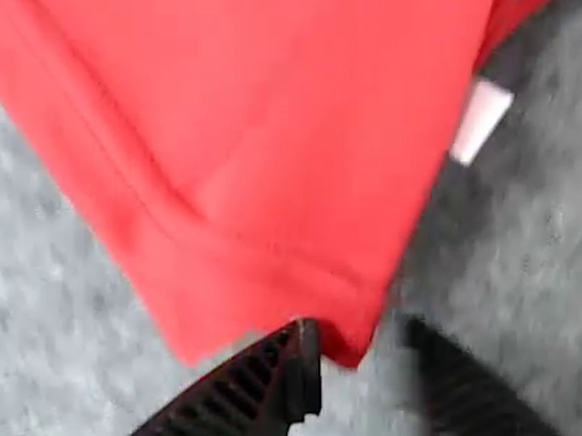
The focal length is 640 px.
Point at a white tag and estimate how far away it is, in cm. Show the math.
Location: (489, 105)
Opposite edges: (452, 154), (497, 86)
Size in the image = sqrt((497 - 452)**2 + (154 - 86)**2) = 82 px
True size ~ 1.5 cm
Distance from the camera = focal length * true size / size in the image = 640 * 1.5 / 82 = 11.7 cm
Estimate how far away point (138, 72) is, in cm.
13.8
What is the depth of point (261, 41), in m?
0.136
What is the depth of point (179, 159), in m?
0.139
